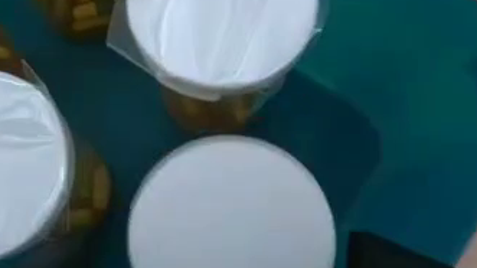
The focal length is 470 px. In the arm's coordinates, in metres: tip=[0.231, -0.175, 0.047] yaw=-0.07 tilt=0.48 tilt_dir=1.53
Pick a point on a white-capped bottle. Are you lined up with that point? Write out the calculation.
White-capped bottle: pixel (231, 239)
Spot straight below the gripper: (222, 254)
Gap right in the image ≈ 0.001 m
Gap up in the image ≈ 0.004 m
Image right, in the arm's axes = (cos(yaw), sin(yaw)) = (cos(-0.07), sin(-0.07)) = (0.998, -0.070)
Image up, in the arm's axes = (-sin(yaw), cos(yaw)) = (0.070, 0.998)
Move = gap right * image right + gap up * image up = 0.001 * (0.998, -0.070) + 0.004 * (0.070, 0.998) = (0.001, 0.004) m
Target = tip + move = (0.231, -0.175) + (0.001, 0.004) = (0.232, -0.171) m
Length of the move = sqrt(0.001^2 + 0.004^2) = 0.004 m
Lined up (within 0.02 m)? 0.004 < 0.02, so yes
